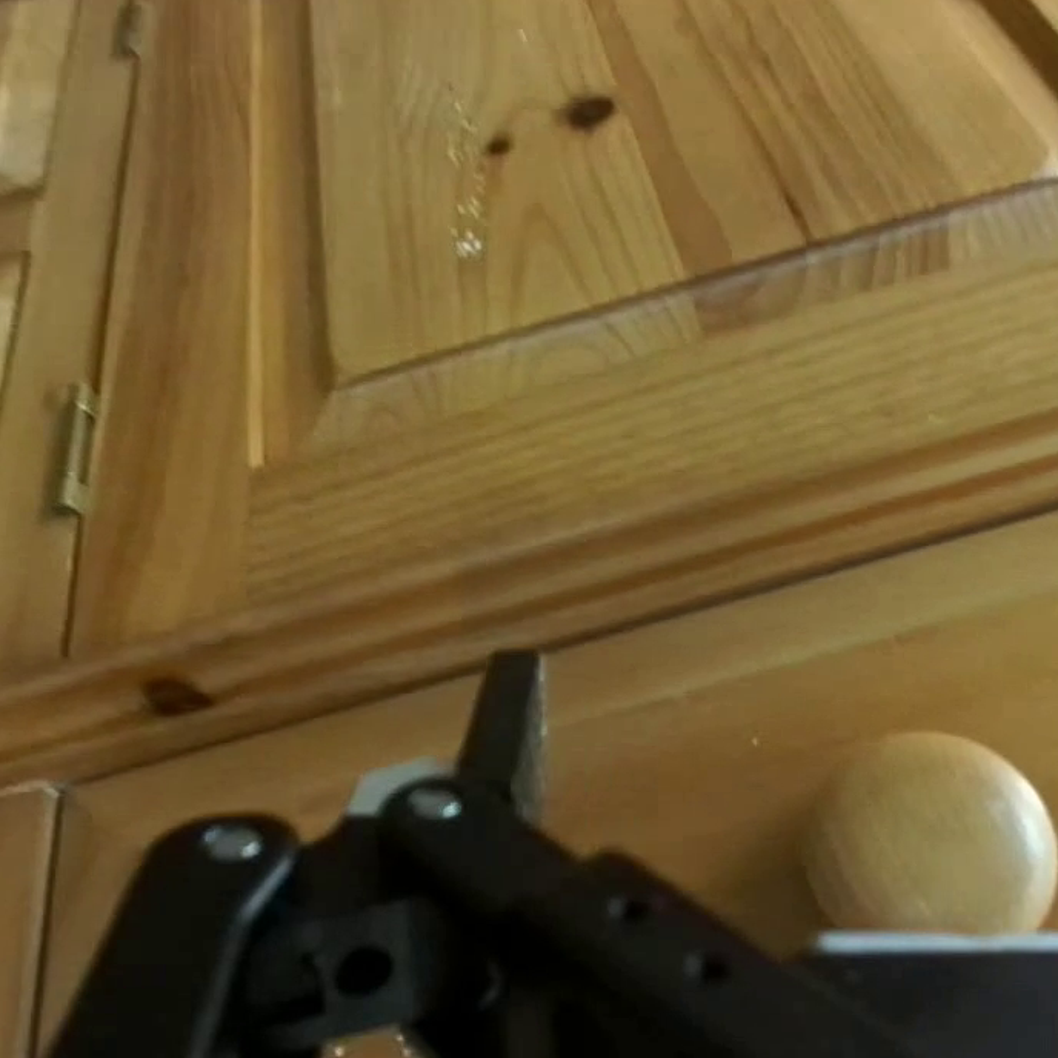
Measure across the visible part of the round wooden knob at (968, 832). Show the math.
Physical size ≈ 4.6 cm
Opposite edges: (808, 827), (1057, 836)
Apparent size = √((1057 − 808)² + (836 − 827)²) = 249 px
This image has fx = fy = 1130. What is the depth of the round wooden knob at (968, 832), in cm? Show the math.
Depth = focal length × physical size / apparent size = 1130 × 4.6 / 249 = 20.9 cm
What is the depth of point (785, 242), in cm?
33.5
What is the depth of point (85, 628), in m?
0.30
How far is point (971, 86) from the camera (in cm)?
36.1
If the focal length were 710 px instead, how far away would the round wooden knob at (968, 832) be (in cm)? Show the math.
Depth = focal length × physical size / apparent size = 710 × 4.6 / 249 = 13.1 cm
